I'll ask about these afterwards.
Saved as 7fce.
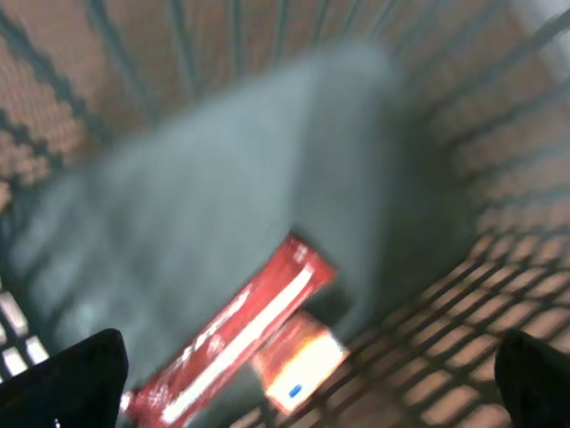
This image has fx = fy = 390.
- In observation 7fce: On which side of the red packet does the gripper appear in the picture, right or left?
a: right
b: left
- a
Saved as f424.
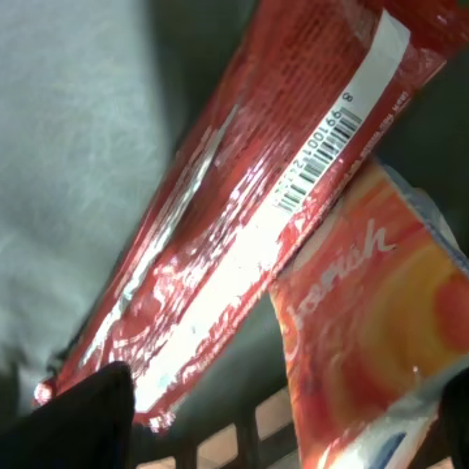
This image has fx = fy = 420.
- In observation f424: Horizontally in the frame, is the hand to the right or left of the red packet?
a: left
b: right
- a
